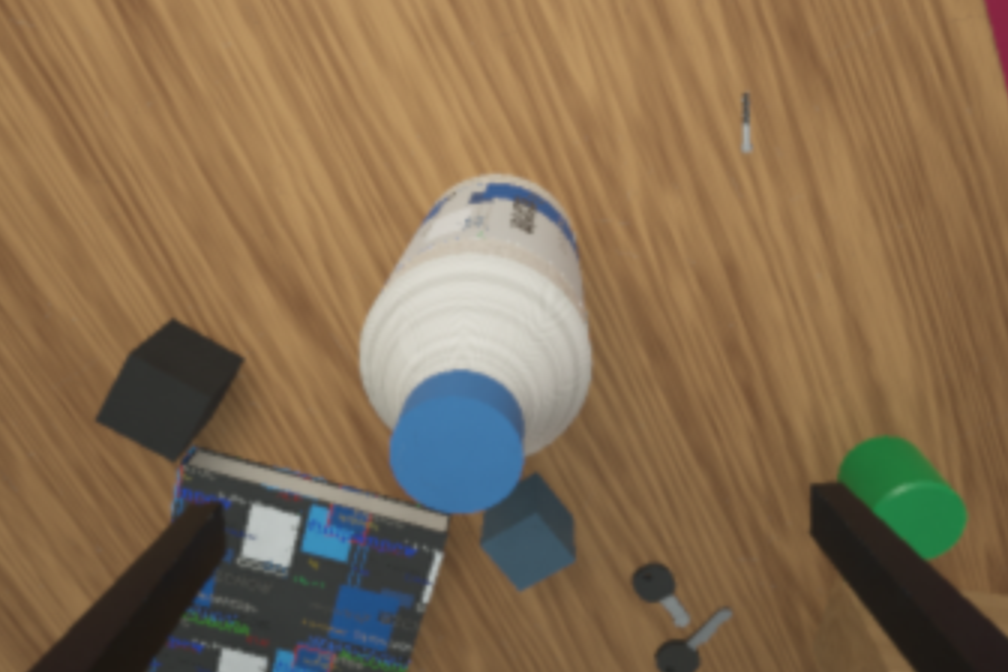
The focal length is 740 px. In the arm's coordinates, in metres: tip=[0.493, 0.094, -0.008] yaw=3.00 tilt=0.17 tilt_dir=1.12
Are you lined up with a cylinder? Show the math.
Cylinder: pixel (904, 493)
Going straight down, the gripper lands at: (525, 379)
Error right in the image ≈ 0.145 m
Error up in the image ≈ -0.098 m
Image right, in the arm's axes = (cos(yaw), sin(yaw)) = (cos(3.00), sin(3.00)) = (-0.990, 0.141)
Image up, in the arm's axes = (-sin(yaw), cos(yaw)) = (-0.141, -0.990)
Move = error right * image right + error up * image up = 0.145 * (-0.990, 0.141) + (-0.098) * (-0.141, -0.990) = (-0.130, 0.117) m
Target = tip + move = (0.493, 0.094) + (-0.130, 0.117) = (0.363, 0.211) m
Distance to move = sqrt((-0.130)^2 + 0.117^2) = 0.175 m
Lined up (within 0.02 m)? 0.175 >= 0.02, so no
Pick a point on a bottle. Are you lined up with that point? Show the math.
Bottle: pixel (478, 343)
Going straight down, the gripper lands at: (525, 379)
Error right in the image ≈ -0.011 m
Error up in the image ≈ 0.009 m
Image right, in the arm's axes = (cos(yaw), sin(yaw)) = (cos(3.00), sin(3.00)) = (-0.990, 0.141)
Image up, in the arm's axes = (-sin(yaw), cos(yaw)) = (-0.141, -0.990)
Move = error right * image right + error up * image up = -0.011 * (-0.990, 0.141) + 0.009 * (-0.141, -0.990) = (0.010, -0.010) m
Target = tip + move = (0.493, 0.094) + (0.010, -0.010) = (0.503, 0.084) m
Distance to move = sqrt(0.010^2 + (-0.010)^2) = 0.014 m
Lined up (within 0.02 m)? 0.014 < 0.02, so yes
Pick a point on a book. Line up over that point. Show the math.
Book: pixel (292, 631)
Going straight down, the gripper lands at: (525, 379)
Error right in the image ≈ -0.119 m
Error up in the image ≈ -0.192 m
Image right, in the arm's axes = (cos(yaw), sin(yaw)) = (cos(3.00), sin(3.00)) = (-0.990, 0.141)
Image up, in the arm's axes = (-sin(yaw), cos(yaw)) = (-0.141, -0.990)
Move = error right * image right + error up * image up = -0.119 * (-0.990, 0.141) + (-0.192) * (-0.141, -0.990) = (0.145, 0.173) m
Target = tip + move = (0.493, 0.094) + (0.145, 0.173) = (0.638, 0.267) m
Distance to move = sqrt(0.145^2 + 0.173^2) = 0.226 m
Lined up before the move (within 0.02 m)? 0.226 >= 0.02, so no
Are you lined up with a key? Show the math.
Key: pixel (661, 589)
Going straight down, the gripper lands at: (525, 379)
Error right in the image ≈ 0.057 m
Error up in the image ≈ -0.176 m
Image right, in the arm's axes = (cos(yaw), sin(yaw)) = (cos(3.00), sin(3.00)) = (-0.990, 0.141)
Image up, in the arm's axes = (-sin(yaw), cos(yaw)) = (-0.141, -0.990)
Move = error right * image right + error up * image up = 0.057 * (-0.990, 0.141) + (-0.176) * (-0.141, -0.990) = (-0.032, 0.182) m
Target = tip + move = (0.493, 0.094) + (-0.032, 0.182) = (0.461, 0.276) m
Distance to move = sqrt((-0.032)^2 + 0.182^2) = 0.185 m
Lined up (within 0.02 m)? 0.185 >= 0.02, so no
